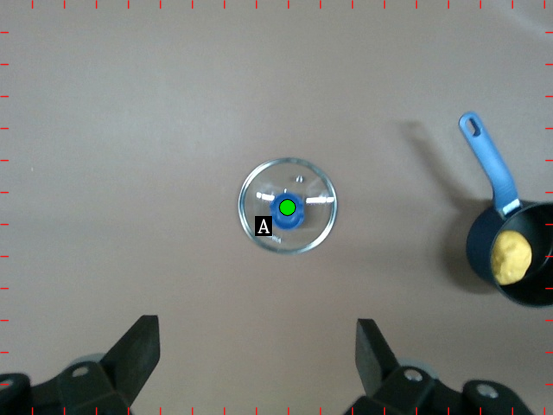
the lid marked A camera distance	54cm
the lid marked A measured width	17cm
